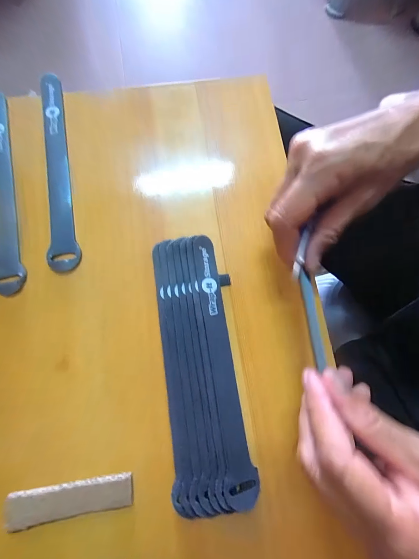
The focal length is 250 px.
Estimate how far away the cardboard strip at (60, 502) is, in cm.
17.6
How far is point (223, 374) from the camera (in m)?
0.20
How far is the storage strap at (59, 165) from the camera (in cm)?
23.3
